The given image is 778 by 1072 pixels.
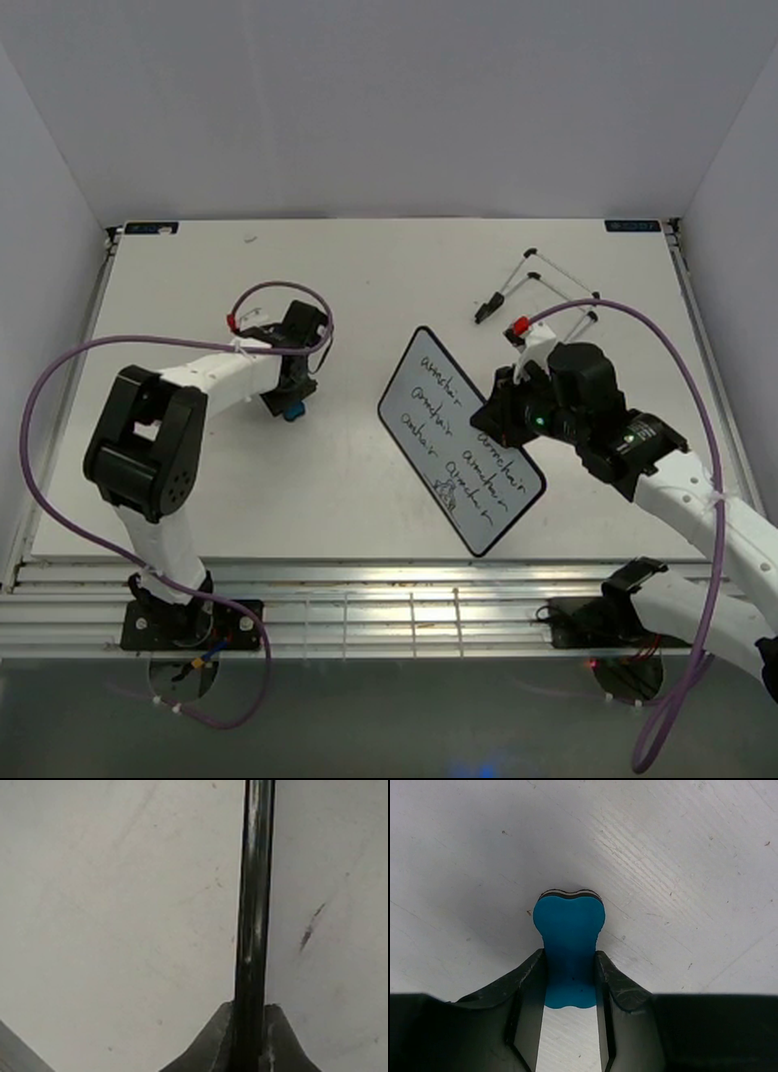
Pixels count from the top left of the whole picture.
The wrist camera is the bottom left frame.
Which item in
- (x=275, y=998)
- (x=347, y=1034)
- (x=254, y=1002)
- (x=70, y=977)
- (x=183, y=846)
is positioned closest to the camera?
(x=254, y=1002)

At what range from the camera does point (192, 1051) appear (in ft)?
0.365

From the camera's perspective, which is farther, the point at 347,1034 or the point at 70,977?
the point at 70,977

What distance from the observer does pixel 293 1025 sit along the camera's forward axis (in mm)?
302

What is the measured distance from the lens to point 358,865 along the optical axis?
295mm

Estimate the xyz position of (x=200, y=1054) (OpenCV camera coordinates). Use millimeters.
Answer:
(1, 24, 108)

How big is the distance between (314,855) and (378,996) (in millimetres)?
82

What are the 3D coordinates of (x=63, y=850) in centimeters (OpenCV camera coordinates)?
(-8.2, -4.7, 38.9)

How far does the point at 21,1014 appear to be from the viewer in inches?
15.42

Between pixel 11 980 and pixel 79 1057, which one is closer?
pixel 79 1057

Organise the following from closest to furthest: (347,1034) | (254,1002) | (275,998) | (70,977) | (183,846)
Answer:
(254,1002) < (347,1034) < (275,998) < (183,846) < (70,977)

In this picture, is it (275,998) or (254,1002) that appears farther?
(275,998)

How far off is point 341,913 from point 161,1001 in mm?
117

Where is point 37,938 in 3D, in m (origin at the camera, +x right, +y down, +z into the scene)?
(-0.099, 0.009, 0.392)

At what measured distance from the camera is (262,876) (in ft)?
0.359

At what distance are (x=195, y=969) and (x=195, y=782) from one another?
0.359ft

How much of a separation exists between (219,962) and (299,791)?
0.104 metres

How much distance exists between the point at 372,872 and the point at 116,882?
157mm

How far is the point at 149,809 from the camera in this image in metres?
0.361

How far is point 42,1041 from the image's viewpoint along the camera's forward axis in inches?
15.02

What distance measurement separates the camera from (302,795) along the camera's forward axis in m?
0.314

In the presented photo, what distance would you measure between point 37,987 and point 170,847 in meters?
0.126

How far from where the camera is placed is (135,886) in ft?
1.179
